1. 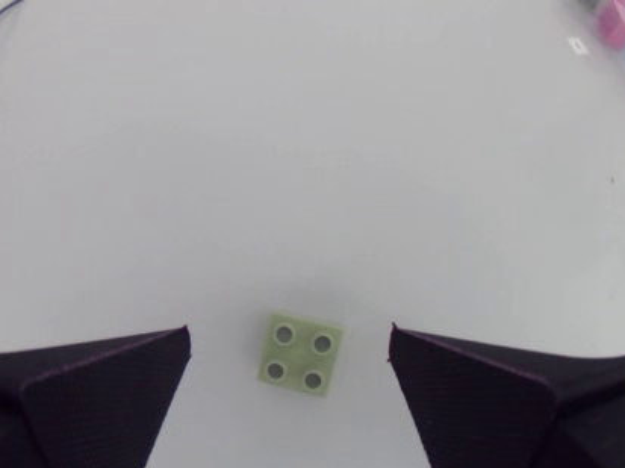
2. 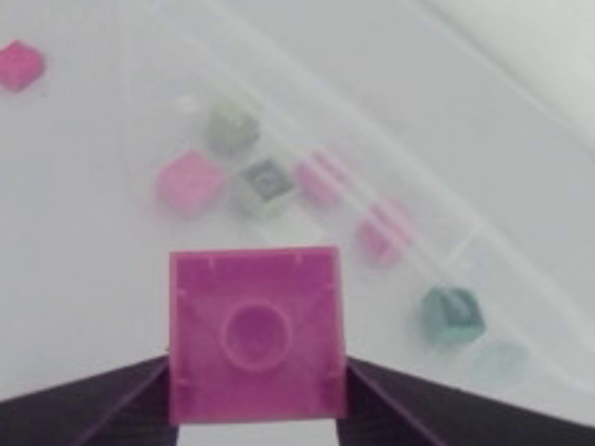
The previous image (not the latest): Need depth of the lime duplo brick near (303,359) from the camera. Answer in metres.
0.143 m

